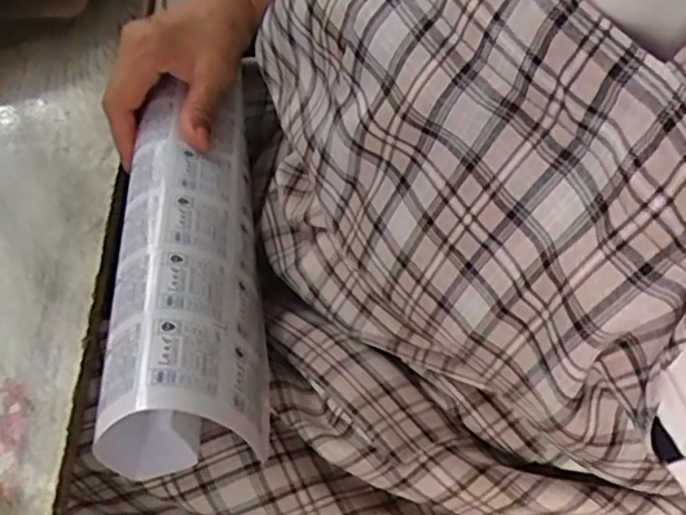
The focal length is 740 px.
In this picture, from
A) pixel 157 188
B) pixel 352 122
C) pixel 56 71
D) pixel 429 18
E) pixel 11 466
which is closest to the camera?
pixel 429 18

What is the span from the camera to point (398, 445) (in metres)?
0.357

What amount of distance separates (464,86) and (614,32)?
0.161 ft

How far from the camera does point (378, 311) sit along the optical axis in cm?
38.0

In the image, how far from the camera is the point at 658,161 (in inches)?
6.99

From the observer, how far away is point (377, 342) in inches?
15.53

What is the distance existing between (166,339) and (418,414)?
0.131 meters

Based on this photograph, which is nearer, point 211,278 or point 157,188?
point 211,278

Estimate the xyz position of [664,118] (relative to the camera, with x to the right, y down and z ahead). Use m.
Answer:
(0.076, -0.033, 0.175)

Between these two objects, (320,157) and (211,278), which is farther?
(211,278)

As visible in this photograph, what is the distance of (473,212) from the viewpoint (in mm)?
240

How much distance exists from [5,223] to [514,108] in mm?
354

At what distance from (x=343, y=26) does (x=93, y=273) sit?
0.238 m

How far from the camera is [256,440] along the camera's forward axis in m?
0.367

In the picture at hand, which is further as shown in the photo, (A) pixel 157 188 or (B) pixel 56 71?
(B) pixel 56 71

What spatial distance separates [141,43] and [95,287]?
15.9 centimetres

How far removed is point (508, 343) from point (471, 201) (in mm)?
53

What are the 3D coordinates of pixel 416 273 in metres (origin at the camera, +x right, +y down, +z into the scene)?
(0.027, 0.006, 0.278)

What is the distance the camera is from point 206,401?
13.19 inches

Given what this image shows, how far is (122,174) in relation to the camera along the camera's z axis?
1.565 ft

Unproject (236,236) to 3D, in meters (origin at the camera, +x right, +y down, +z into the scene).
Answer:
(-0.061, -0.012, 0.424)

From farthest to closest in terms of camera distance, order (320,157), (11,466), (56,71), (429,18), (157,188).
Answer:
1. (56,71)
2. (157,188)
3. (11,466)
4. (320,157)
5. (429,18)

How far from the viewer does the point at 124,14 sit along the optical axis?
588 mm
